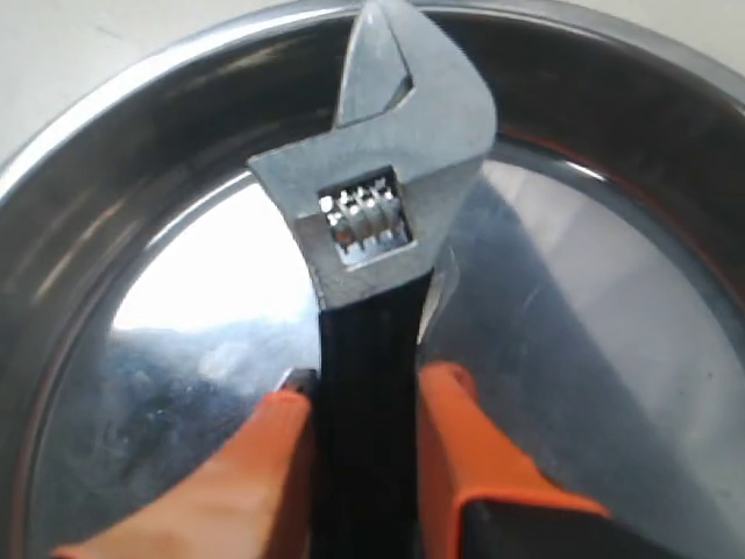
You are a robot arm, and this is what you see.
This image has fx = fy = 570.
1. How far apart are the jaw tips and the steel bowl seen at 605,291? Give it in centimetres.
about 6.2 cm
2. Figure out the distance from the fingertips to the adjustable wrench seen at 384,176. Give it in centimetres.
about 5.2 cm
